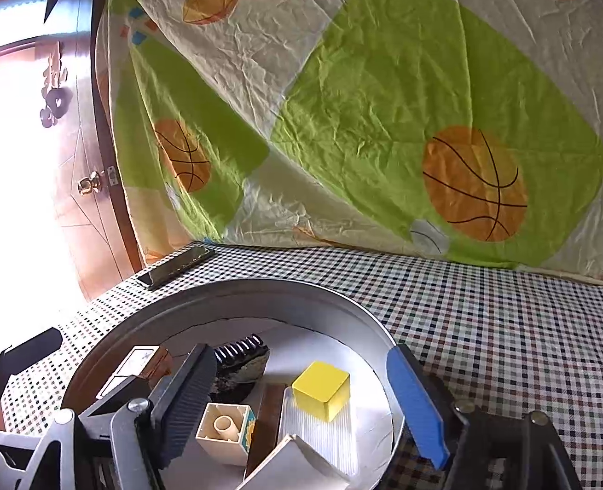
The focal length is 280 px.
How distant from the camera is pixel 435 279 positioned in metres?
0.358

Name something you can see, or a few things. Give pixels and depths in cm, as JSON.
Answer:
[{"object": "checkered tabletop", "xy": [504, 324], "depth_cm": 25.2}]

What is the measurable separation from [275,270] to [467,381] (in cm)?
32.3

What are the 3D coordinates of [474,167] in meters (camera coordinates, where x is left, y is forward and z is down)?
(-0.222, 0.307, -0.105)

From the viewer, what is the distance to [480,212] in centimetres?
32.7

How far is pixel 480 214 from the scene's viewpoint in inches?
12.89

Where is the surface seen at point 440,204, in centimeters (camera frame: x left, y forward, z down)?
(-19.0, 35.3, -5.8)

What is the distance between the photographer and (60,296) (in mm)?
1130

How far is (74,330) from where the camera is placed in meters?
0.333

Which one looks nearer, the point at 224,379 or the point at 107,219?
the point at 224,379

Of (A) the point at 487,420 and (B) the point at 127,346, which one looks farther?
(B) the point at 127,346

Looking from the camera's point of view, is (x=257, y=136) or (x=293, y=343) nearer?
(x=293, y=343)

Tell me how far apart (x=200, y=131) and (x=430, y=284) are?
46.5 centimetres

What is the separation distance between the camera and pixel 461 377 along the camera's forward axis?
203mm

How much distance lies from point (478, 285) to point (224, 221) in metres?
0.445

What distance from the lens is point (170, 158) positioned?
51.1 cm

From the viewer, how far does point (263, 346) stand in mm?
224

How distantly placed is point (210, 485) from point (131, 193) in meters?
0.647
